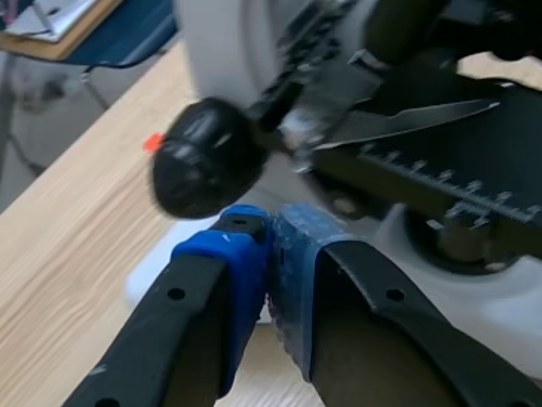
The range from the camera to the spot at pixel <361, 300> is 0.093 m.
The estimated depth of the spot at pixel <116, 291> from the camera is 0.420 m.
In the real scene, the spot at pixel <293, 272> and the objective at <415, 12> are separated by 0.122 m, point to point.
